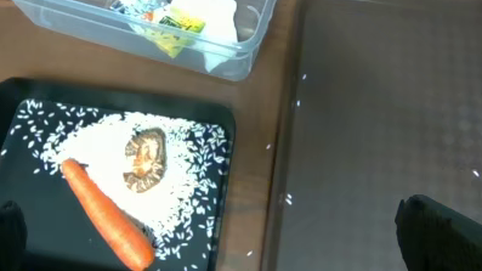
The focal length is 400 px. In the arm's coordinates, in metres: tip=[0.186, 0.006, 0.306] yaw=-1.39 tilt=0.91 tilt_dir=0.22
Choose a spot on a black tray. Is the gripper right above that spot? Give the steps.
Black tray: pixel (69, 257)
Spot straight below the gripper: (222, 256)
Error right in the picture ≈ -0.149 m
Error up in the picture ≈ -0.003 m
Picture right, in the arm's axes = (cos(yaw), sin(yaw)) = (cos(-1.39), sin(-1.39)) = (0.180, -0.984)
Picture up, in the arm's axes = (-sin(yaw), cos(yaw)) = (0.984, 0.180)
Move = error right × picture right + error up × picture up = -0.149 × (0.180, -0.984) + (-0.003) × (0.984, 0.180) = (-0.030, 0.146) m
Goal = tip + move = (0.186, 0.006) + (-0.030, 0.146) = (0.156, 0.152) m
Length of the move = √((-0.030)² + 0.146²) = 0.149 m
Lined up (within 0.02 m)? 0.149 ≥ 0.02, so no
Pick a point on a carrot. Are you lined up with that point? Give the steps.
Carrot: pixel (120, 232)
Spot straight below the gripper: (222, 256)
Error right in the picture ≈ -0.094 m
Error up in the picture ≈ 0.018 m
Picture right, in the arm's axes = (cos(yaw), sin(yaw)) = (cos(-1.39), sin(-1.39)) = (0.180, -0.984)
Picture up, in the arm's axes = (-sin(yaw), cos(yaw)) = (0.984, 0.180)
Move = error right × picture right + error up × picture up = -0.094 × (0.180, -0.984) + 0.018 × (0.984, 0.180) = (0.001, 0.096) m
Goal = tip + move = (0.186, 0.006) + (0.001, 0.096) = (0.187, 0.102) m
Length of the move = √(0.001² + 0.096²) = 0.096 m
Lined up (within 0.02 m)? 0.096 ≥ 0.02, so no
